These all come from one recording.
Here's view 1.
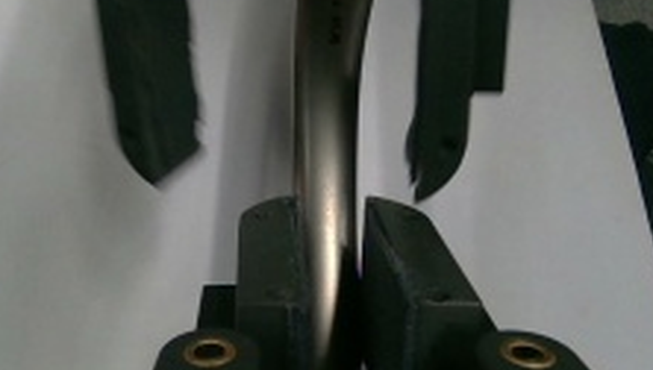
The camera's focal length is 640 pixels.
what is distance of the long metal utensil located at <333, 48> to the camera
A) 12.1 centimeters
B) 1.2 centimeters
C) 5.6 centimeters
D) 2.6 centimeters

A)

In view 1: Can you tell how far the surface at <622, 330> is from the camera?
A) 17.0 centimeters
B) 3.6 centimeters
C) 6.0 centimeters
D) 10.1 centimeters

A)

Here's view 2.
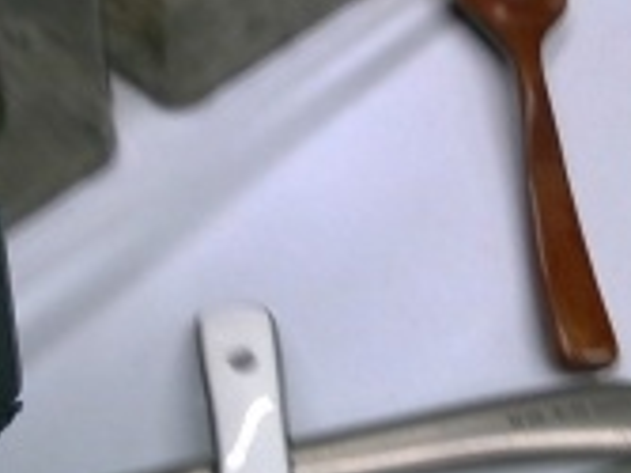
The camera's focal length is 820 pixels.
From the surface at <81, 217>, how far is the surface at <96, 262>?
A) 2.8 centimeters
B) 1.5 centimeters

B)

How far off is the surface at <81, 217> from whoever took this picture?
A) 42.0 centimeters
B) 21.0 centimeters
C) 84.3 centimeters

B)

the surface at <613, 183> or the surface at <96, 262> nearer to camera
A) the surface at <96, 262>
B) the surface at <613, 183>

A)

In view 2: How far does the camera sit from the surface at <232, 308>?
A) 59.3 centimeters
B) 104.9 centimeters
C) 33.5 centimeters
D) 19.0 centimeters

D)

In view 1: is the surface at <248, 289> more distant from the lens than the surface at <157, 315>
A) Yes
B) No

B)

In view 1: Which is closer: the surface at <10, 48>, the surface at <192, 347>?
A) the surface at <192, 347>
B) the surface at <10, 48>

A)

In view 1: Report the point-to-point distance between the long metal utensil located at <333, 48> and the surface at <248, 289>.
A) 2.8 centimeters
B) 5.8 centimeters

B)

